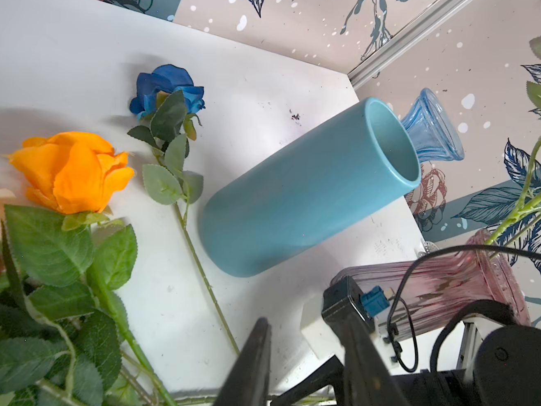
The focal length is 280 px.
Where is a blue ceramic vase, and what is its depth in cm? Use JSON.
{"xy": [347, 168], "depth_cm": 18.8}
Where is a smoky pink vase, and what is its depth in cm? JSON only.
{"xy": [452, 281], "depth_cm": 29.8}
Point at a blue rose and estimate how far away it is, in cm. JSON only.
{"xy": [169, 78], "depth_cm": 28.8}
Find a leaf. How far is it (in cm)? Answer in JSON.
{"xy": [52, 253], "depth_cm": 18.2}
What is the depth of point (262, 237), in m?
0.245
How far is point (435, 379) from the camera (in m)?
0.210
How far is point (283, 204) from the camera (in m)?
0.221
